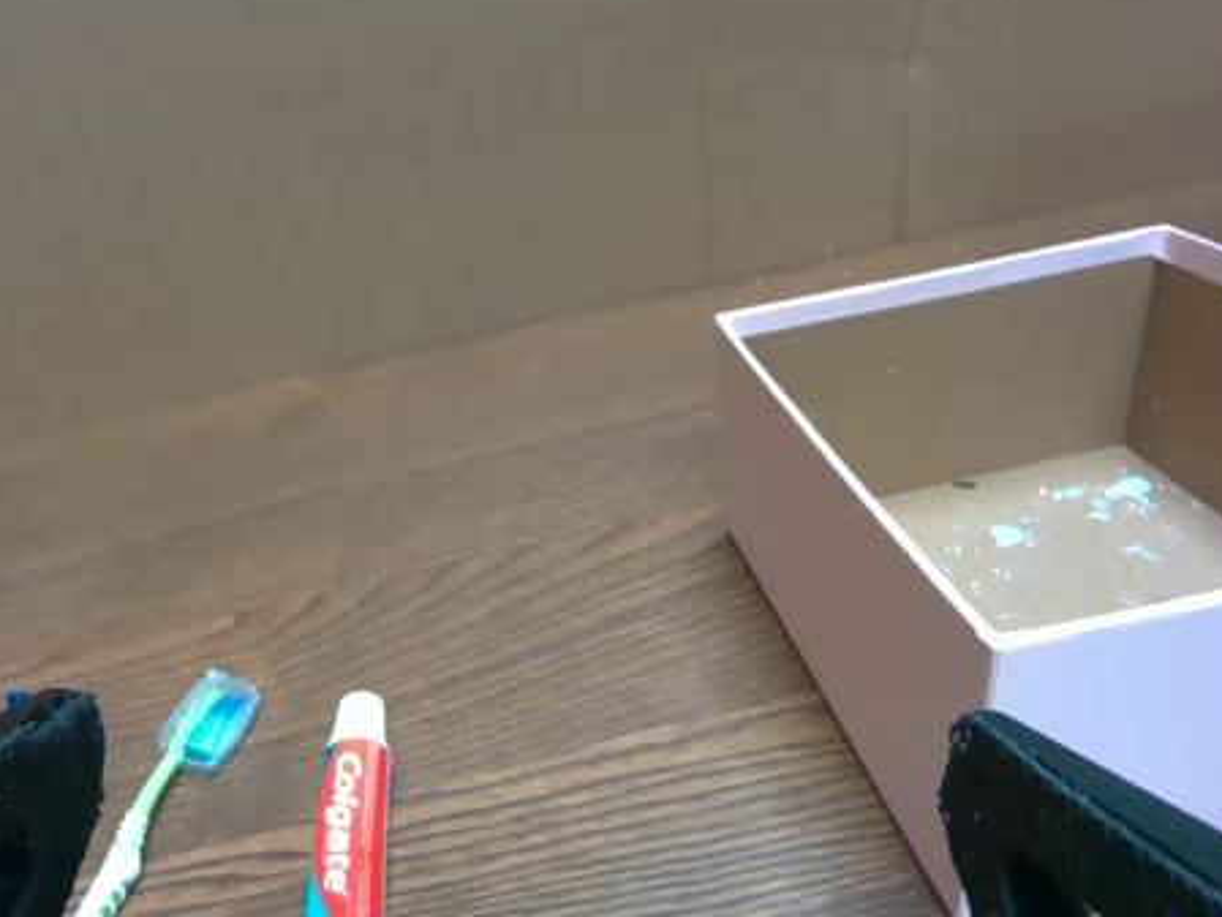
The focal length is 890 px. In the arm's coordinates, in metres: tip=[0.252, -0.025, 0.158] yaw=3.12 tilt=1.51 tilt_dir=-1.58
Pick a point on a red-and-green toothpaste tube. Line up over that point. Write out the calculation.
Red-and-green toothpaste tube: pixel (357, 877)
Spot straight below the gripper: below the image
Error right in the image ≈ -0.073 m
Error up in the image ≈ 0.092 m
Image right, in the arm's axes = (cos(yaw), sin(yaw)) = (cos(3.12), sin(3.12)) = (-1.000, 0.022)
Image up, in the arm's axes = (-sin(yaw), cos(yaw)) = (-0.022, -1.000)
Move = error right × image right + error up × image up = -0.073 × (-1.000, 0.022) + 0.092 × (-0.022, -1.000) = (0.071, -0.094) m
Goal = tip + move = (0.252, -0.025) + (0.071, -0.094) = (0.323, -0.119) m
Length of the move = √(0.071² + (-0.094)²) = 0.118 m
Already lined up (within 0.02 m)? 0.118 ≥ 0.02, so no
